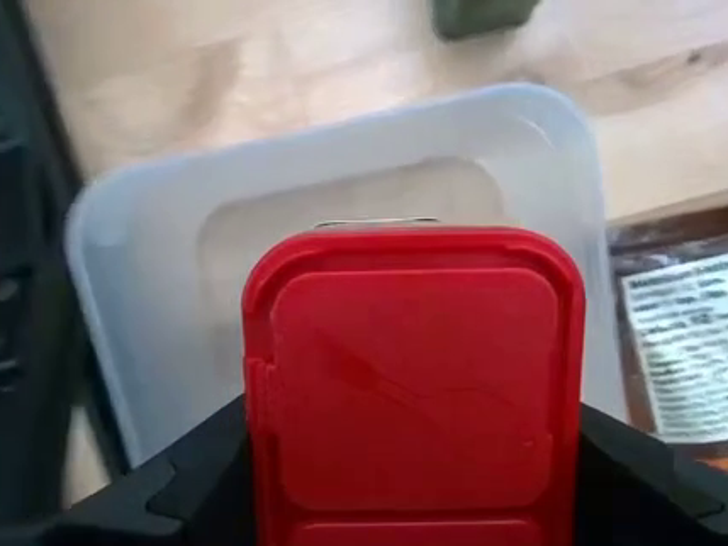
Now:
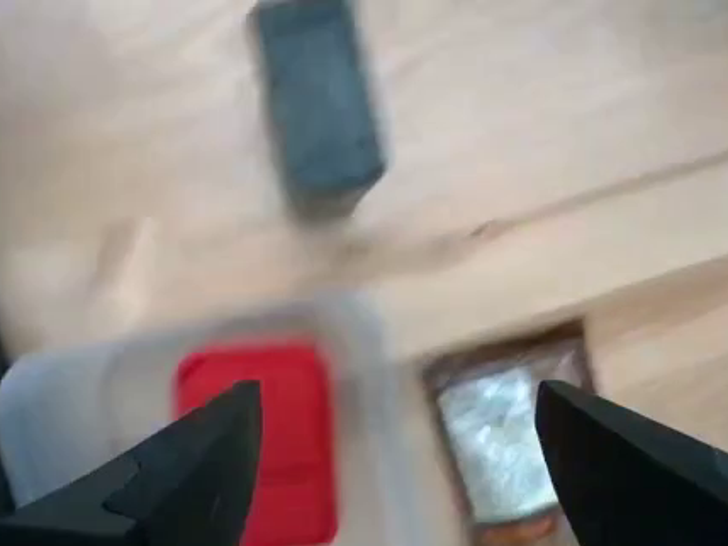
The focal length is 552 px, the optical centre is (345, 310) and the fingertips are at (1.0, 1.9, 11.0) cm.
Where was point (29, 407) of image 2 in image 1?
[114, 247]
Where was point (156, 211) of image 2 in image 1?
[267, 23]
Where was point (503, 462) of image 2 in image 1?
[704, 372]
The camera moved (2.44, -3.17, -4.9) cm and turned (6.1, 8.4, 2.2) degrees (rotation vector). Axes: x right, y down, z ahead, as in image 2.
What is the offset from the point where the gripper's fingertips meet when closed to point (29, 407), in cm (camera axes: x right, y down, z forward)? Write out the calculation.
Match in image 1: (114, 247)
Lens distortion: small
Corrected for the turn = (114, 247) rotated by (-6.1, -8.4, -2.2) degrees = (12, 315)
Disparity in y = 315 − 407 = -92 px
Pixels from centre = 315 − 310 = 5 px
Depth = (focal length × move down − pixels from centre × move ahead) / disparity = (552 × (-3.17) − 5 × (-4.9)) / (-92) = (-1749.84 − (-24.5)) / (-92) = -1725.34 / (-92) = 18.8 cm
Right of the camera ≈ -10.9 cm
Down from the camera ≈ 3.4 cm
Offset = (right, down, depth) − fingertips = (-10.9, 3.4, 18.8) − (1.0, 1.9, 11.0) = (-11.9, 1.5, 7.8) cm
Would the fingertips close on that exact spot? no
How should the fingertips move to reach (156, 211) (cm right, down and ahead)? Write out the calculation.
Match in image 1: (267, 23)
Lens distortion: small
Corrected for the turn = (267, 23) rotated by (-6.1, -8.4, -2.2) degrees = (178, 91)
Disparity in y = 91 − 211 = -120 px
Pixels from centre = 91 − 310 = -219 px
Depth = (focal length × move down − pixels from centre × move ahead) / disparity = (552 × (-3.17) − (-219) × (-4.9)) / (-120) = (-1749.84 − 1073.1) / (-120) = -2822.94 / (-120) = 23.5 cm
Right of the camera = (x − centre x) × depth / focal length = (156 − 345) × 23.5 / 552 = -8.0 cm
Down from the camera = (y − centre y) × depth / focal length = (211 − 310) × 23.5 / 552 = -4.2 cm
Offset = (right, down, depth) − fingertips = (-8.0, -4.2, 23.5) − (1.0, 1.9, 11.0) = (-9.0, -6.1, 12.5) cm
Would the fingertips close on that exact spot? no
